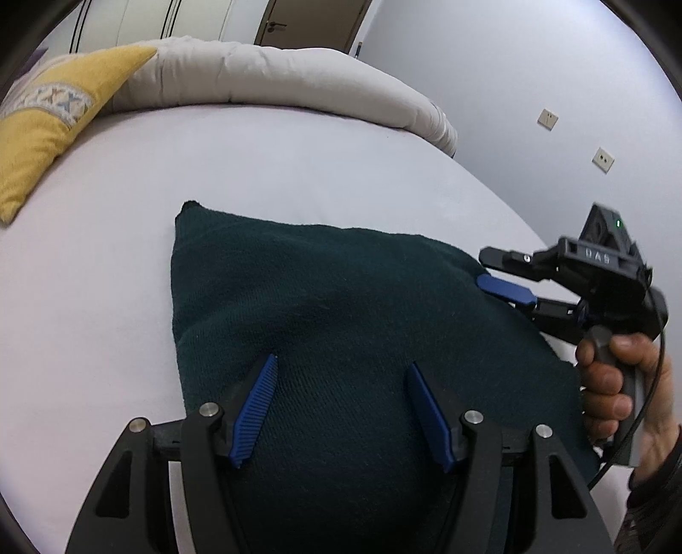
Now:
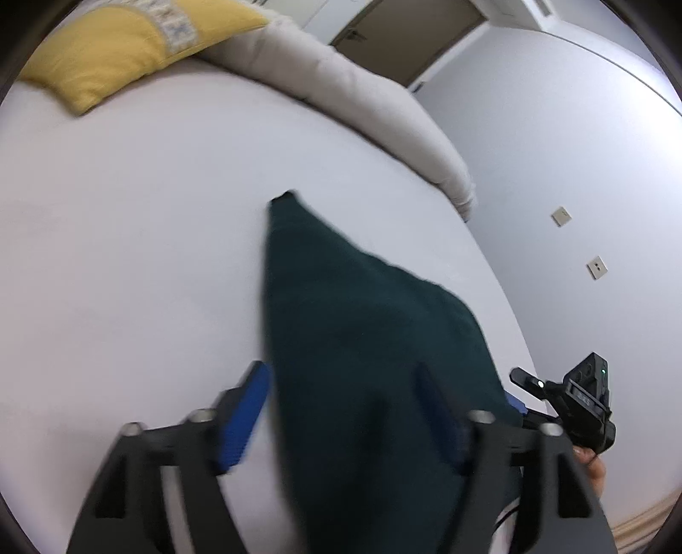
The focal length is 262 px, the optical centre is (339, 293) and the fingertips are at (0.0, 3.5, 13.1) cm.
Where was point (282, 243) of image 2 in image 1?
[186, 262]
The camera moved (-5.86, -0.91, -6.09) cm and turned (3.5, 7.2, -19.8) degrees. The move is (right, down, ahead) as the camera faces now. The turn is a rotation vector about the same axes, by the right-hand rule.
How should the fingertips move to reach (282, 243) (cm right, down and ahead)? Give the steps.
Same point in image 1: (186, 262)
Lens distortion: too large to triangulate
Depth ≈ 19.1 cm
Right of the camera ≈ -4.3 cm
Down from the camera ≈ -3.7 cm
Offset = (right, down, depth) − fingertips = (-4.3, -3.7, 19.1) − (0.0, 3.5, 13.1) = (-4.3, -7.2, 6.0) cm
Between the fingers? no
